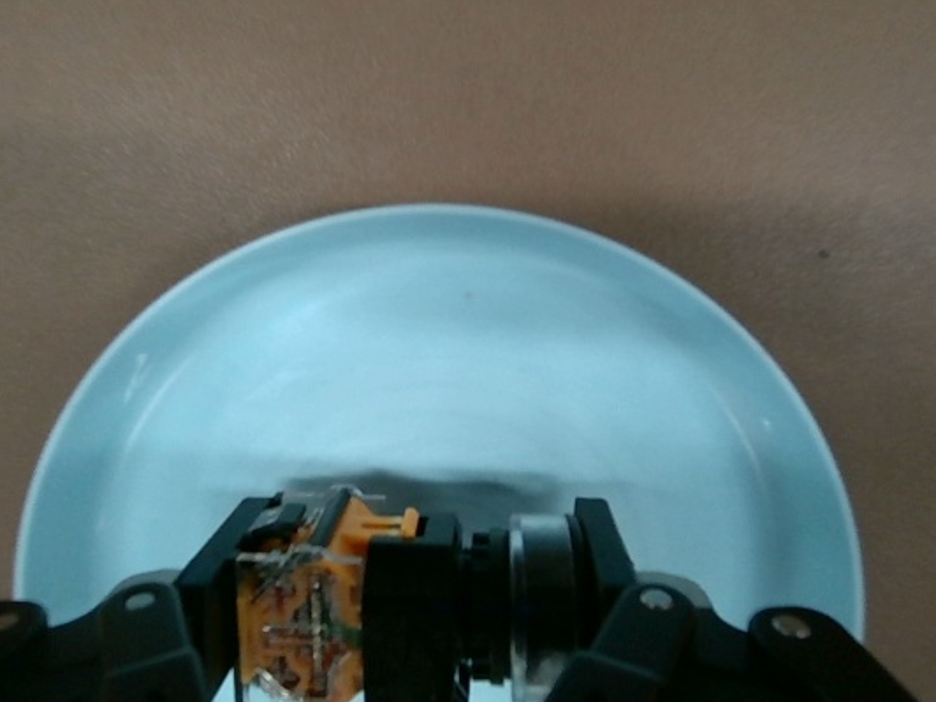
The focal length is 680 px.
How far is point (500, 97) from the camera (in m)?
0.156
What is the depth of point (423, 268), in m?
0.152
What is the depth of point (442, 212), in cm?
14.2
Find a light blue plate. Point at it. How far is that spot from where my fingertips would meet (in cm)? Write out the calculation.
Where the fingertips would meet: at (422, 550), depth: about 16.4 cm
Light blue plate: at (477, 363), depth: about 15.8 cm
Ahead = object depth - fingertip depth = 15.8 - 16.4 = -0.6 cm
Right of the fingertips: about 1.3 cm
Down from the fingertips: about -4.6 cm
Straight-line distance = sqrt(ahead^2 + right^2 + down^2) = sqrt((-0.6)^2 + 1.3^2 + (-4.6)^2) = 4.8 cm
